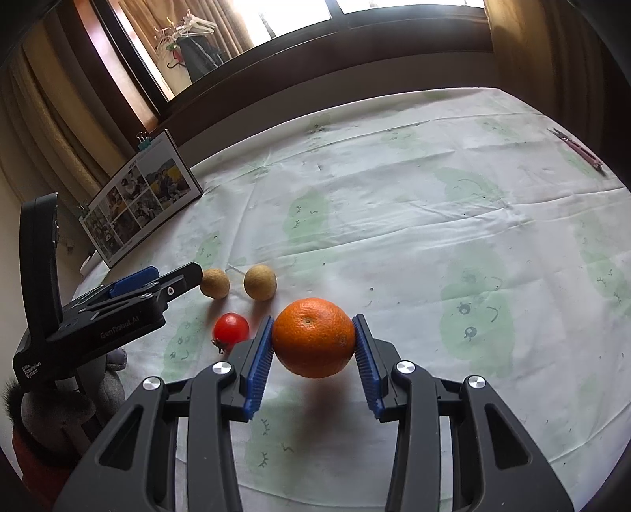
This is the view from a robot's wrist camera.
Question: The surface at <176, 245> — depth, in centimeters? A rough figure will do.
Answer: 30 centimeters

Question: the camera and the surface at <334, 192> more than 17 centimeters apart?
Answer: yes

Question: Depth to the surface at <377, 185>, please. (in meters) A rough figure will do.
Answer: 0.21 meters

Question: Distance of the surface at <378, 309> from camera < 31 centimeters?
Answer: yes

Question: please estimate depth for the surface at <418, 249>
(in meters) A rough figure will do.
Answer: 0.16 meters

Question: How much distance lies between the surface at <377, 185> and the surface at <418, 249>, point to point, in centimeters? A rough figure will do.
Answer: 9 centimeters

